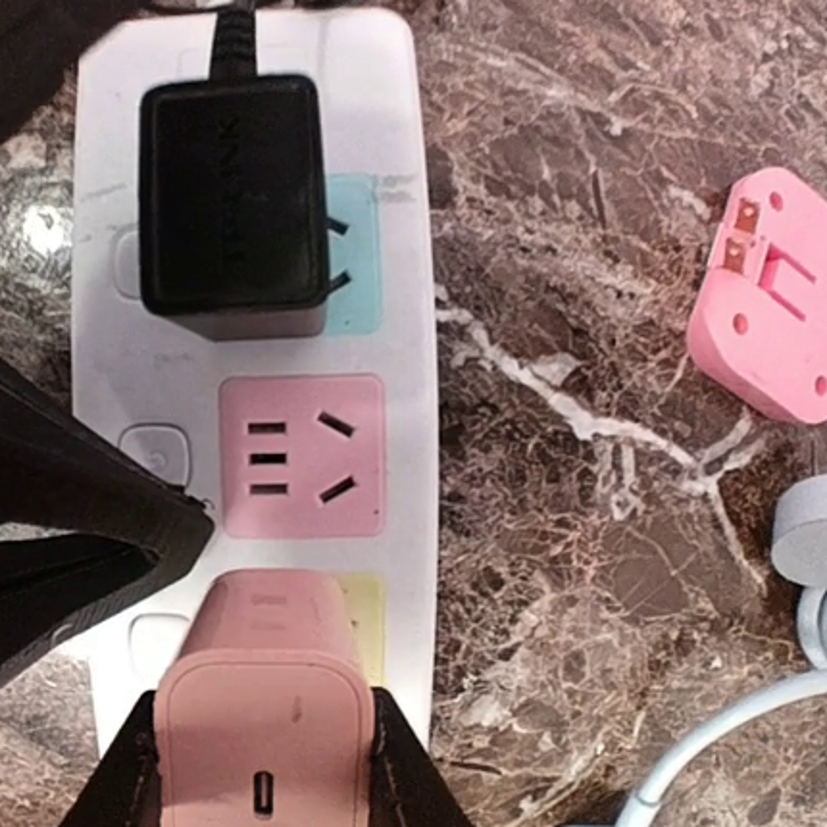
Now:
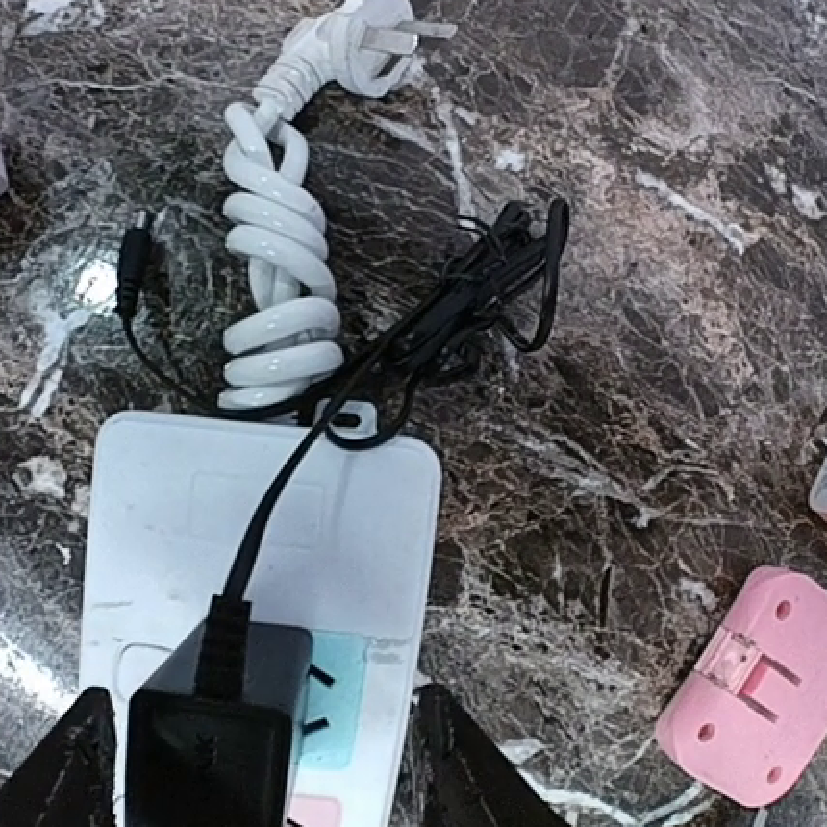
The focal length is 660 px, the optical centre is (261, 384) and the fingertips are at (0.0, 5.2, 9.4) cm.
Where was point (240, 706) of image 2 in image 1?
[261, 80]
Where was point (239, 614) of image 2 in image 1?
[246, 24]
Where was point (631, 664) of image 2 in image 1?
[644, 270]
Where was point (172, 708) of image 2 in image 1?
[190, 102]
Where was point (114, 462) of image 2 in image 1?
[99, 60]
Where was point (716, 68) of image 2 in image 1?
out of view
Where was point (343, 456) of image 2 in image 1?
[318, 21]
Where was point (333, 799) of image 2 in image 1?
[371, 374]
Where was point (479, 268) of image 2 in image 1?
out of view
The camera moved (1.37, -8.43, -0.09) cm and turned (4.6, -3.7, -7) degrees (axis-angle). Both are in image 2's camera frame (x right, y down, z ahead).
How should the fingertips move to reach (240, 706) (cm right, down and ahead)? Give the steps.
Same point in image 1: (261, 80)
Lens distortion: too large to triangulate
Estimated depth ≈ 9.1 cm
Right of the camera ≈ -0.3 cm
Down from the camera ≈ 4.8 cm
Offset = (right, down, depth) − fingertips = (-0.3, 4.8, 9.1) − (0.0, 5.2, 9.4) = (-0.3, -0.4, -0.3) cm
Is that point where the fingertips would close? yes
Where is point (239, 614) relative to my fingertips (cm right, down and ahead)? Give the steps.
Same point in image 1: (246, 24)
Lens distortion: too large to triangulate
Estimated depth ≈ 9.8 cm
Right of the camera ≈ -0.3 cm
Down from the camera ≈ 3.6 cm
Offset = (right, down, depth) − fingertips = (-0.3, 3.6, 9.8) − (0.0, 5.2, 9.4) = (-0.3, -1.6, 0.4) cm
Is that point where the fingertips would close? maybe
